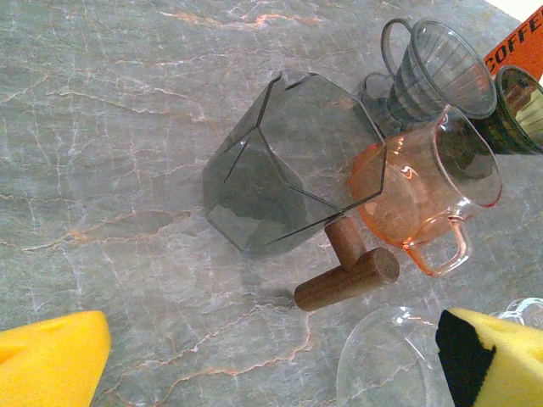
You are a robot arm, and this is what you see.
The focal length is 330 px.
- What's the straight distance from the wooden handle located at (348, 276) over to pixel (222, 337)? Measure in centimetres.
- Approximately 9 cm
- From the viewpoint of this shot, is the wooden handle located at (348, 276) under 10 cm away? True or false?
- False
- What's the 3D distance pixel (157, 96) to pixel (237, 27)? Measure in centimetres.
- Approximately 12 cm
